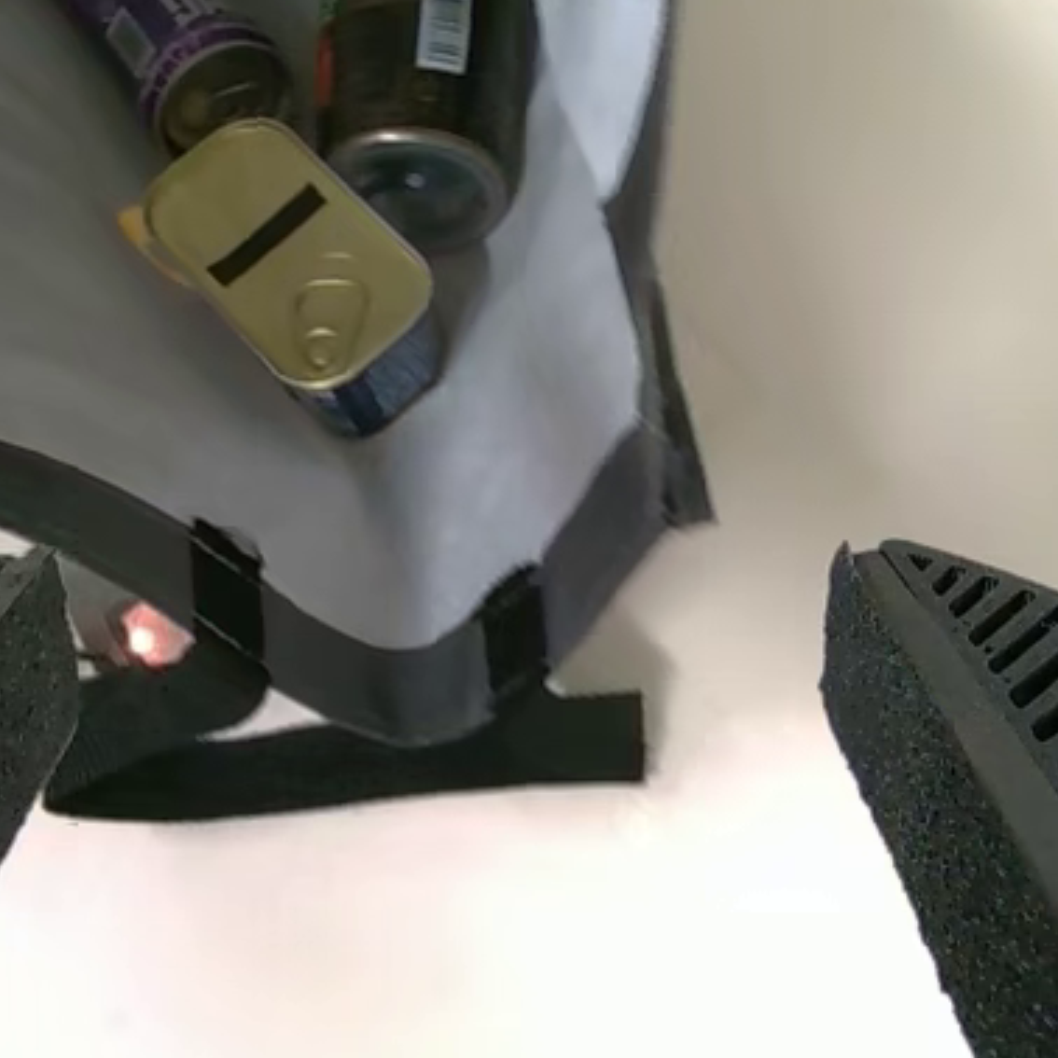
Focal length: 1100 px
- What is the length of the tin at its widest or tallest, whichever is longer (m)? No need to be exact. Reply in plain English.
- Taking its longest dimension, the tin measures about 0.11 m.
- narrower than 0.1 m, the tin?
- Yes
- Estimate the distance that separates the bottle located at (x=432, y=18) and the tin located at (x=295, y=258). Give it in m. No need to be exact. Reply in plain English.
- Taking depth into account, the bottle and the tin are 0.09 m apart.
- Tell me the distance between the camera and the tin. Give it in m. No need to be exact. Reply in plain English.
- From where the picture was taken, the tin is about 0.34 m away.
